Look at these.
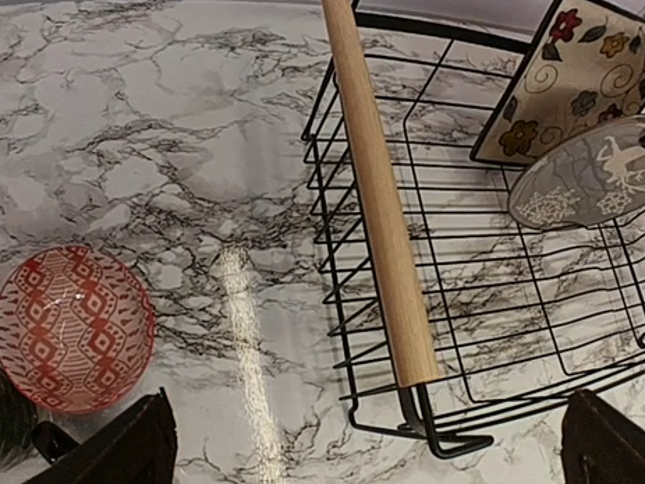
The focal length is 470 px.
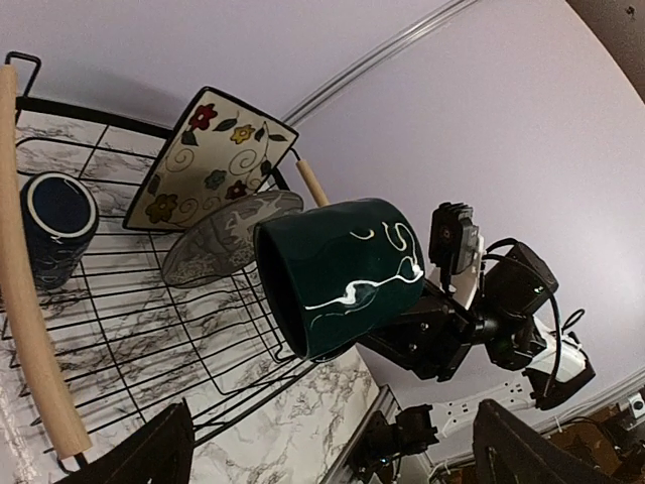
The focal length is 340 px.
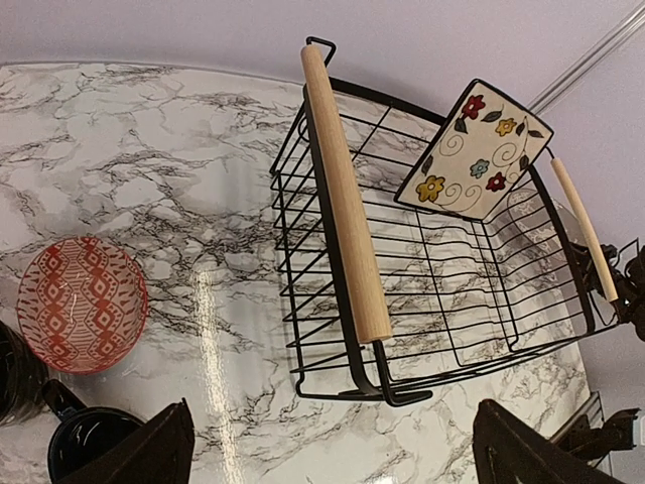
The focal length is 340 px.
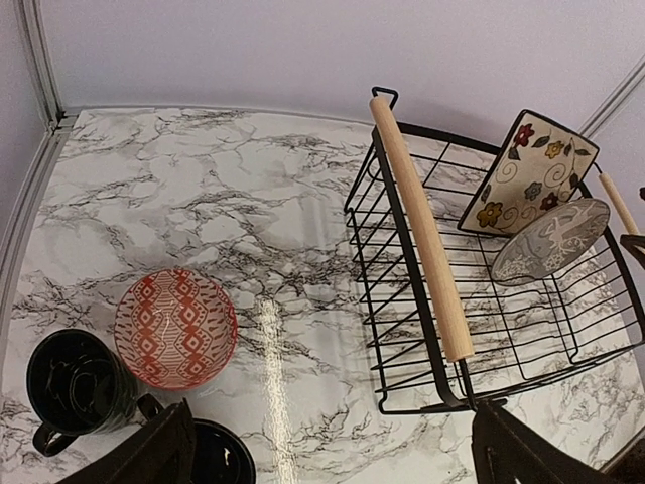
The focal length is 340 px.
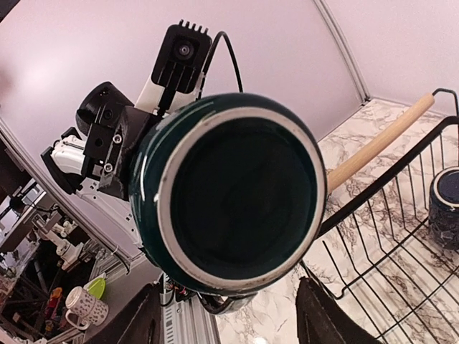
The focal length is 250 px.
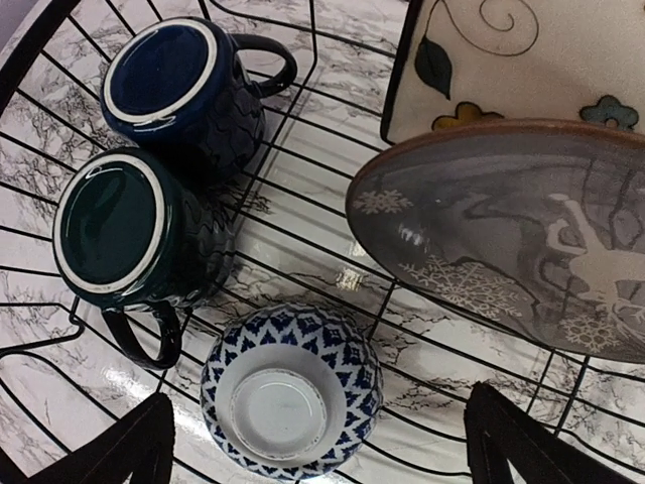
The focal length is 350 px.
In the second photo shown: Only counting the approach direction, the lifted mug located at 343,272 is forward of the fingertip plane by 10 centimetres.
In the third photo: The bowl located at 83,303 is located 28 centimetres from the end effector's fingertips.
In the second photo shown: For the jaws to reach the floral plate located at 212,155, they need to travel 16 centimetres left, 2 centimetres up and 37 centimetres forward.
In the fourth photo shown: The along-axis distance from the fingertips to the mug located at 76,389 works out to 11 centimetres.
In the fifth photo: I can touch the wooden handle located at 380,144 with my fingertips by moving 18 centimetres right, 1 centimetre up and 18 centimetres forward.
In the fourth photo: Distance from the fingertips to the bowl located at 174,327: 28 centimetres.
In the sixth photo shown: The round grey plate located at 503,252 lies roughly 11 centimetres from the fingertips.
